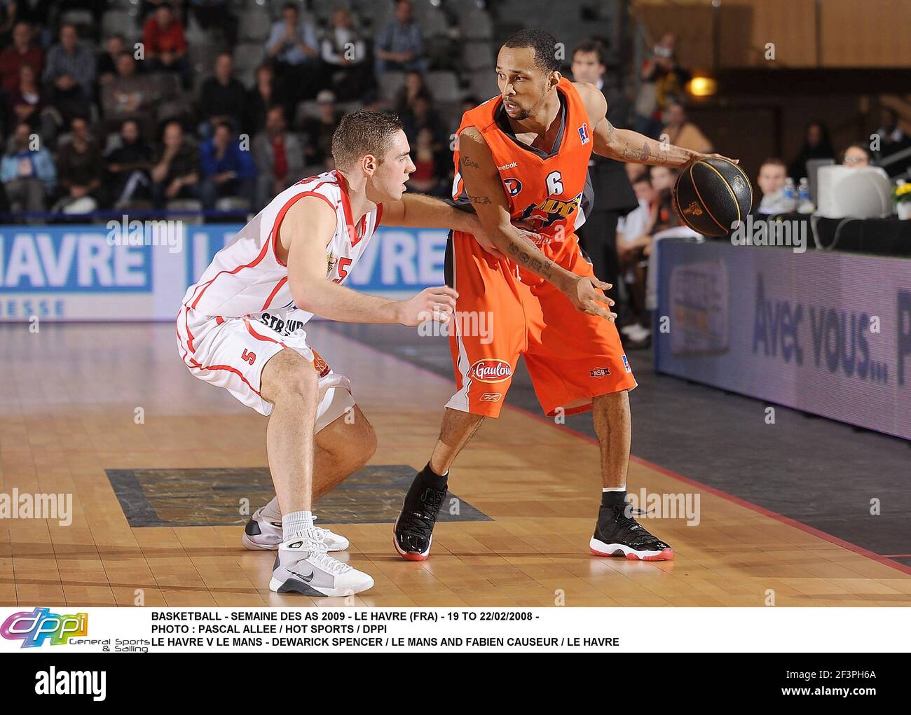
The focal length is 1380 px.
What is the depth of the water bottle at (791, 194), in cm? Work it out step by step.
Endpoints: (787, 177), (793, 211)
Real size ≈ 25.4 cm
Size in the image = √((793 - 787)² + (211 - 177)²) = 35 px
Depth = focal length · real size / size in the image = 1380 · 25.4 / 35 = 1001.5 cm
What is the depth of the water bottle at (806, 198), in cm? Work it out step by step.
Endpoints: (805, 178), (806, 214)
Real size ≈ 26.2 cm
Size in the image = √((806 - 805)² + (214 - 178)²) = 36 px
Depth = focal length · real size / size in the image = 1380 · 26.2 / 36 = 1004.3 cm
